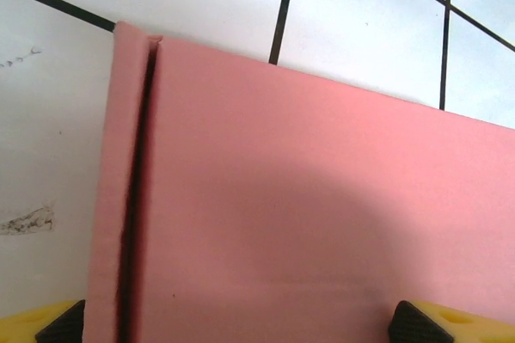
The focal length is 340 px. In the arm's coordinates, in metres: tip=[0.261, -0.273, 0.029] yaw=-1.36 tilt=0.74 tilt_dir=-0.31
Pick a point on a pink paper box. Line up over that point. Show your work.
Pink paper box: pixel (297, 202)
Spot straight below the gripper: (243, 317)
Error right in the image ≈ 0.007 m
Error up in the image ≈ 0.030 m
Image right, in the arm's axes = (cos(yaw), sin(yaw)) = (cos(-1.36), sin(-1.36)) = (0.209, -0.978)
Image up, in the arm's axes = (-sin(yaw), cos(yaw)) = (0.978, 0.209)
Move = error right * image right + error up * image up = 0.007 * (0.209, -0.978) + 0.030 * (0.978, 0.209) = (0.031, -0.001) m
New position = tip + move = (0.261, -0.273) + (0.031, -0.001) = (0.292, -0.274) m
Distance to move = sqrt(0.031^2 + (-0.001)^2) = 0.031 m
Lined up already (within 0.02 m)? 0.031 >= 0.02, so no
